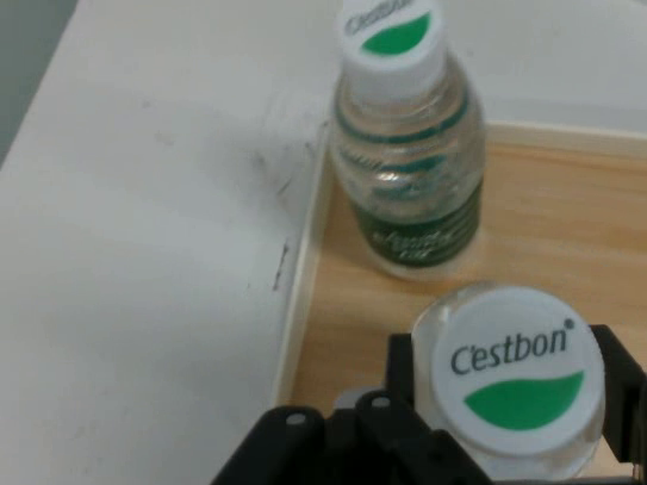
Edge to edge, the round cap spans 39 millimeters.
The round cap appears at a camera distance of 168 millimeters.
